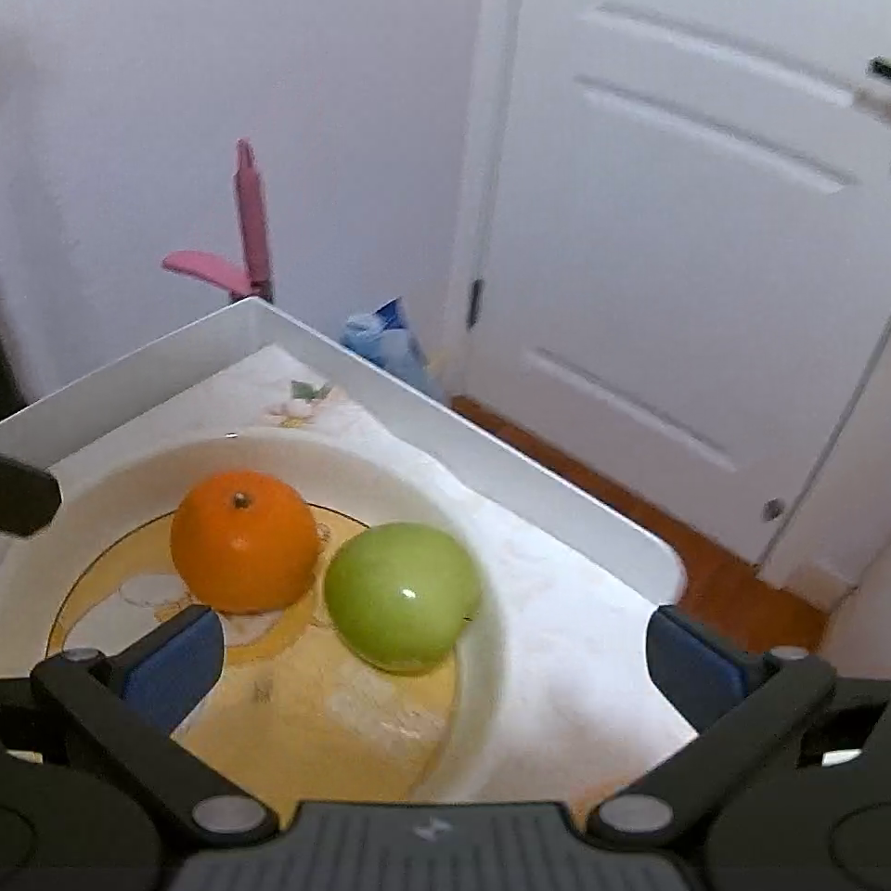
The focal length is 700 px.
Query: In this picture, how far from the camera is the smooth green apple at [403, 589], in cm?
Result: 22.8 centimeters
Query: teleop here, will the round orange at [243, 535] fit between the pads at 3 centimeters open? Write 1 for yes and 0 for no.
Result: 0
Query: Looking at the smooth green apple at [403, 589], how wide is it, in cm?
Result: 5.1 centimeters
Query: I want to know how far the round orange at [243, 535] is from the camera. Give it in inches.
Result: 9.6 inches
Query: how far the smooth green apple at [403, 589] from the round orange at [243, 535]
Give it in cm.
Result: 6.3 centimeters
